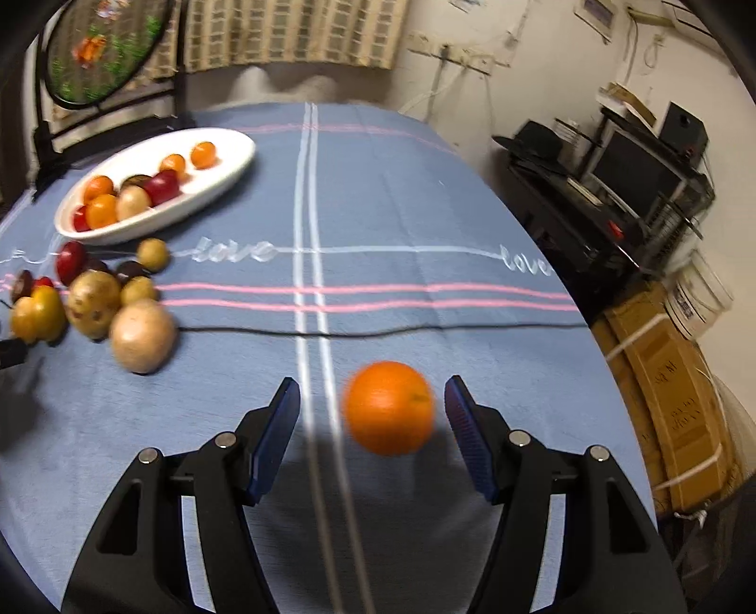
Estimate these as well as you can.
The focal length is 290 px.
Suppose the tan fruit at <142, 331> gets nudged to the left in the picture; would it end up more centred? No
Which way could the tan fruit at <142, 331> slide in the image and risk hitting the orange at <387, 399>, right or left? Right
